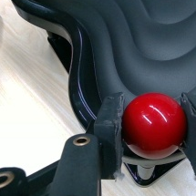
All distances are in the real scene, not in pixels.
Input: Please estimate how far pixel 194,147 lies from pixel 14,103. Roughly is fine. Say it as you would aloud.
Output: ten inches
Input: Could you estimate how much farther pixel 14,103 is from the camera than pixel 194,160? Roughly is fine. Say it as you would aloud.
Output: eight inches
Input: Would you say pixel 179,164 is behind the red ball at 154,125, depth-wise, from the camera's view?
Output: yes
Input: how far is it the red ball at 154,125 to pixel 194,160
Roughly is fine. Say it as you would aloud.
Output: one inch
